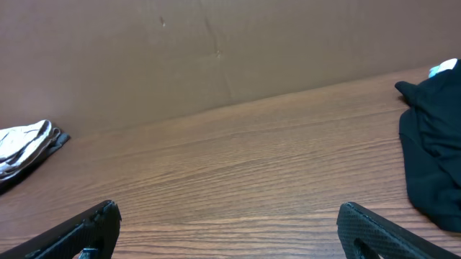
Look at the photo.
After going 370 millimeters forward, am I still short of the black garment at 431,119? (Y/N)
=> N.
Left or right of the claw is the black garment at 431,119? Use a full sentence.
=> Relative to my fingers, the black garment at 431,119 is on my right.
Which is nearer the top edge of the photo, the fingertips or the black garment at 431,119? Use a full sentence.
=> The black garment at 431,119 is nearer the top of the photo than the fingertips.
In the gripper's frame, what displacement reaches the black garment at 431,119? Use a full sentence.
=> In the end effector's own frame, reaching the black garment at 431,119 takes a move of 307 millimeters to the right, 63 millimeters down and 256 millimeters forward.
